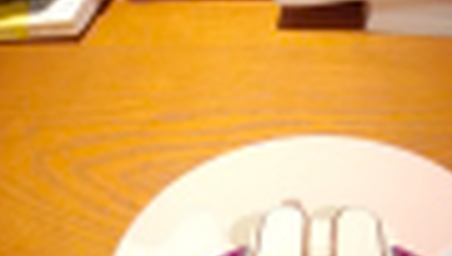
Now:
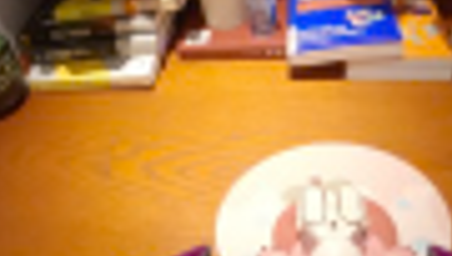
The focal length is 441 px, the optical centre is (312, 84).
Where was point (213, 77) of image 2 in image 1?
[166, 24]
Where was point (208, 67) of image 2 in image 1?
[163, 10]
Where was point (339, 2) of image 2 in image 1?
out of view
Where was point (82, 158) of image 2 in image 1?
out of view
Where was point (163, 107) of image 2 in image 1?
[86, 67]
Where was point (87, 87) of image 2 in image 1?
[3, 37]
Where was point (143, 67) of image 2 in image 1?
[69, 9]
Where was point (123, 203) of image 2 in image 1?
out of view
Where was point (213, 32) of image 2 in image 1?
out of view
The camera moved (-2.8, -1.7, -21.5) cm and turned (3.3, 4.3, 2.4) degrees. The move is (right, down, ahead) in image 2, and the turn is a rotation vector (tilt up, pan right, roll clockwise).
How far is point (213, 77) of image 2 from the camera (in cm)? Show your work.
In image 1: (166, 24)
Lens distortion: too large to triangulate
Depth ≈ 58.9 cm
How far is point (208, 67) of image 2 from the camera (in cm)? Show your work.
In image 1: (163, 10)
Lens distortion: too large to triangulate
Depth ≈ 60.4 cm
